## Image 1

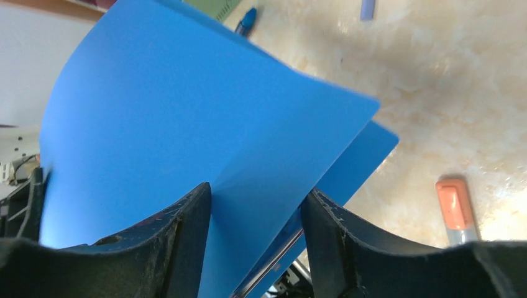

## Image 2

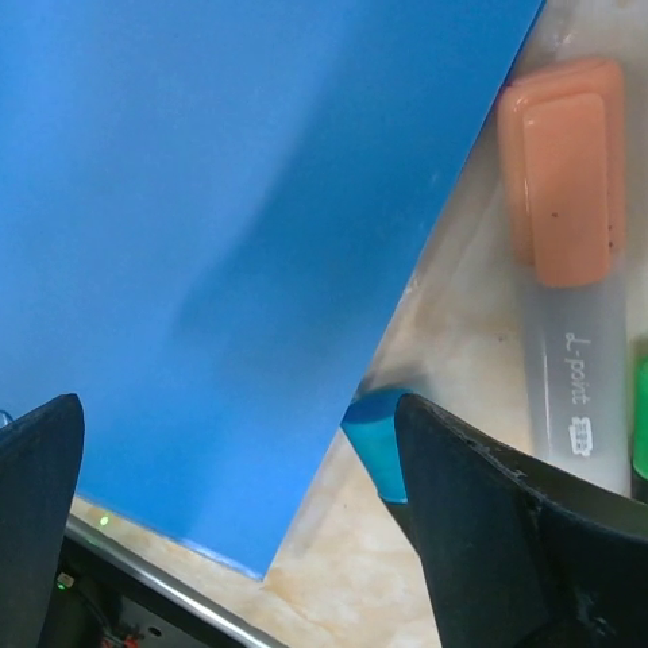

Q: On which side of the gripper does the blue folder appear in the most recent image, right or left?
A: left
